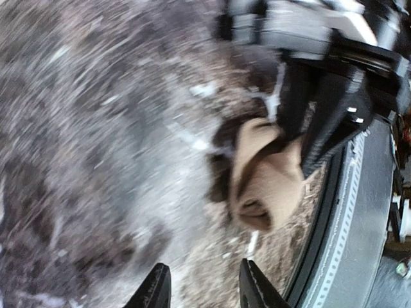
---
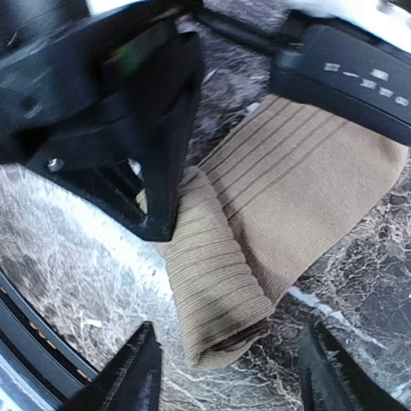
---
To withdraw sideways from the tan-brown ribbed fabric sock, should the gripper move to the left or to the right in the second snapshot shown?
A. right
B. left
B
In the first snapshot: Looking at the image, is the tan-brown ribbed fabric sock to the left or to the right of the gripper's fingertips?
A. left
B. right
B
